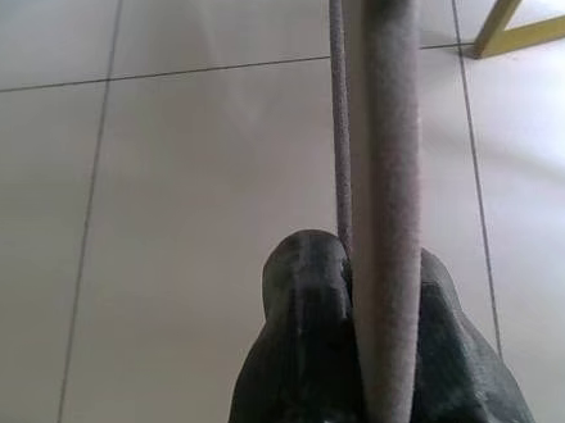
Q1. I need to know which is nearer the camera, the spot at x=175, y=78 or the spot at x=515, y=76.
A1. spot at x=515, y=76

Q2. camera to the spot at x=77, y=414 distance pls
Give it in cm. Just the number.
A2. 69.7

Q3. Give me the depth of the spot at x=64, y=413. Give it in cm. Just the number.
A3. 70.2

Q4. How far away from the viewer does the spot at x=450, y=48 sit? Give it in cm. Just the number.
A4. 75.3

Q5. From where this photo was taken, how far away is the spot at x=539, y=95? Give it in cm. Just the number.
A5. 70.1

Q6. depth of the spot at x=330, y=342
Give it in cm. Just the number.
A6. 6.4

